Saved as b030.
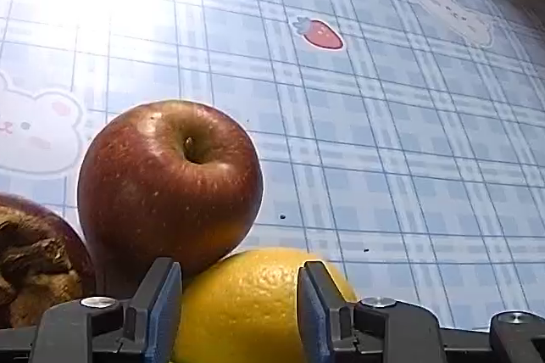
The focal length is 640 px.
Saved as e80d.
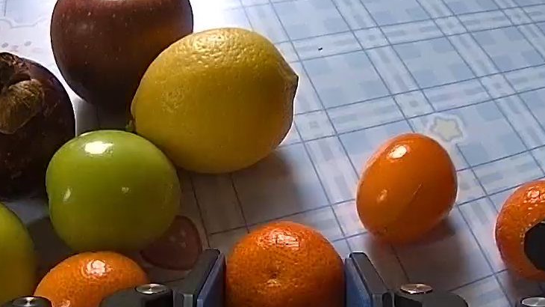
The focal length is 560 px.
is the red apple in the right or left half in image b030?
left
